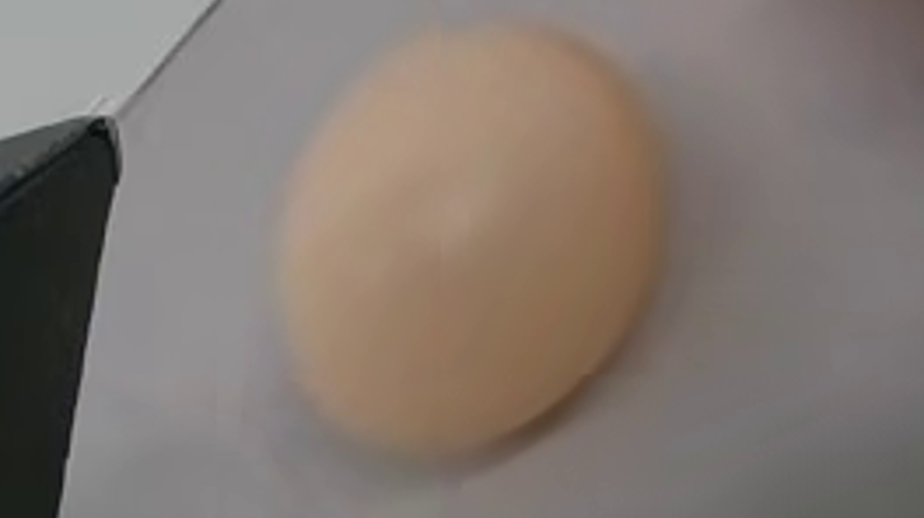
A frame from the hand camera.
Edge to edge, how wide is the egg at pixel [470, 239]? Somewhere near 0.040 m.
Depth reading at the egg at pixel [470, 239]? I'd estimate 0.134 m.
